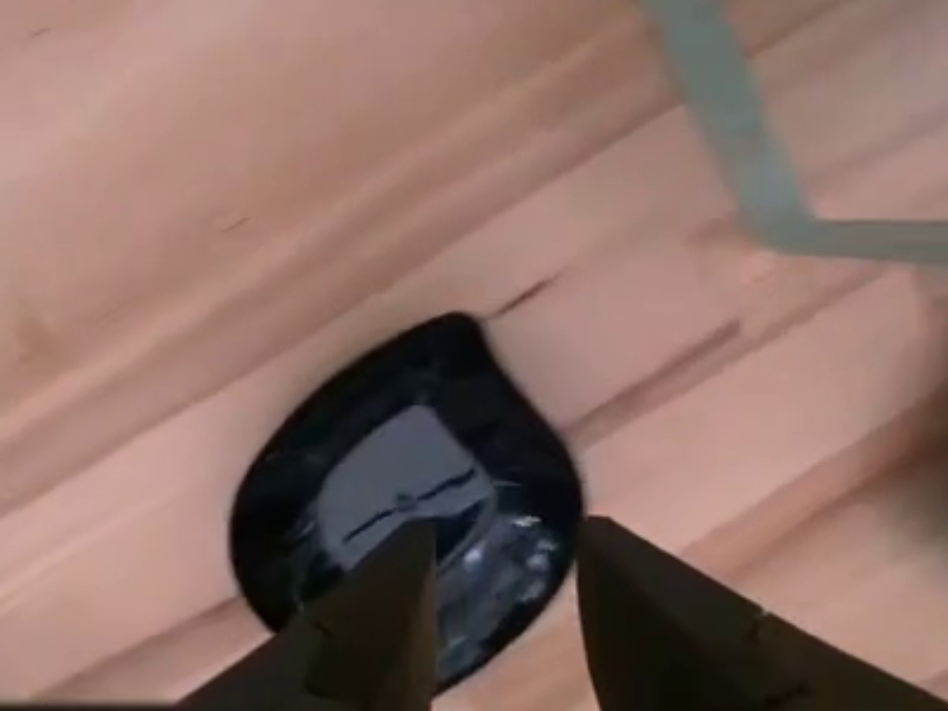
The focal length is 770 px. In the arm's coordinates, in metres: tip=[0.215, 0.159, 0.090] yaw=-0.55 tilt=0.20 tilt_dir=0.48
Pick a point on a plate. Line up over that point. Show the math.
Plate: at (387, 465)
Where the gripper would land: (451, 446)
Gap right in the picture: about -0.016 m
Gap up in the picture: about -0.005 m
Picture right, in the arm's axes = (cos(yaw), sin(yaw)) = (cos(-0.55), sin(-0.55)) = (0.853, -0.523)
Picture up, in the arm's axes = (-sin(yaw), cos(yaw)) = (0.523, 0.853)
Move = gap right * picture right + gap up * picture up = -0.016 * (0.853, -0.523) + (-0.005) * (0.523, 0.853) = (-0.016, 0.004) m
Target = tip + move = (0.215, 0.159) + (-0.016, 0.004) = (0.199, 0.163) m
Length of the move = sqrt((-0.016)^2 + 0.004^2) = 0.016 m
Already lined up (within 0.02 m)? 0.016 < 0.02, so yes
